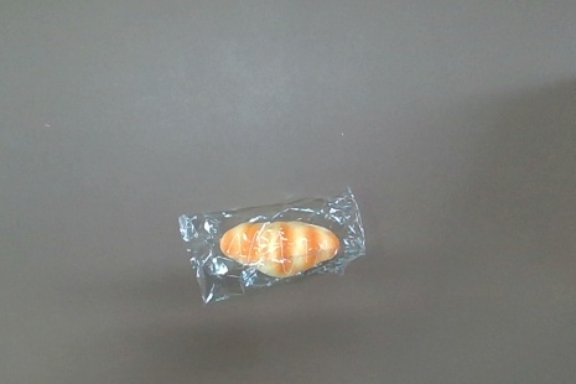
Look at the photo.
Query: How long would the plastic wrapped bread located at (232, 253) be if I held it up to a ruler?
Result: My estimate is 20 cm.
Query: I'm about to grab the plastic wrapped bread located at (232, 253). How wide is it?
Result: 9 cm
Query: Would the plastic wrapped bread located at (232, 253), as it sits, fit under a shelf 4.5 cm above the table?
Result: yep
